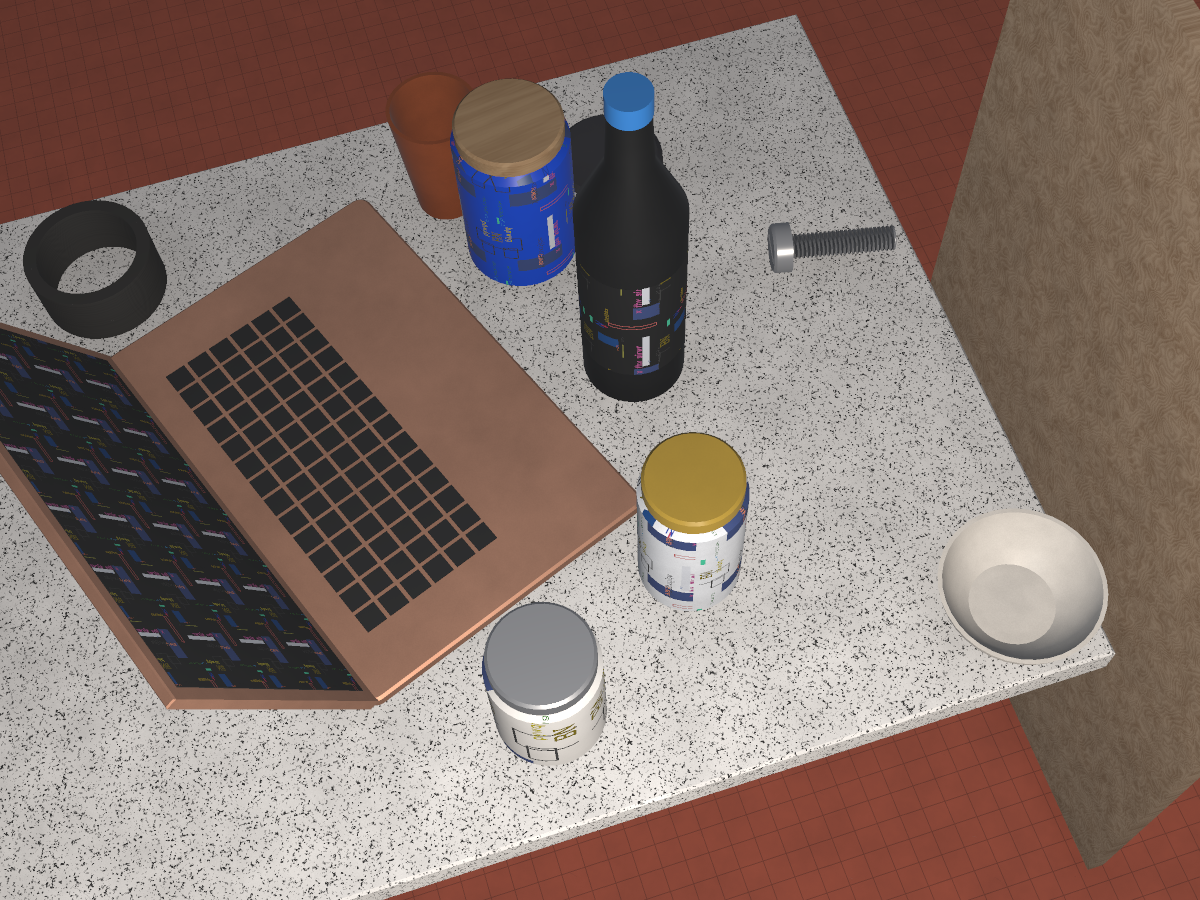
Input: Let me know the depth of the bowl at (1022,586).
Output: 3.6 ft.
Input: What's the depth to the surface at (337,267)?
Output: 4.0 ft.
Input: Distance between the jar at (545,683) and the bowl at (1022,586) please
Output: 1.2 ft.
Input: whats closer to the camera the jar at (545,683) or the surface at (968,354)
Output: The jar at (545,683).
Input: What's the depth to the surface at (934,753)?
Output: 6.4 ft.
Input: What depth does the camera see the surface at (139,177) at?
Output: 7.9 ft.
Input: Please report the distance between the lens and the surface at (337,354).
Output: 3.9 ft.
Input: distance camera the surface at (574,120)
Output: 4.2 ft.
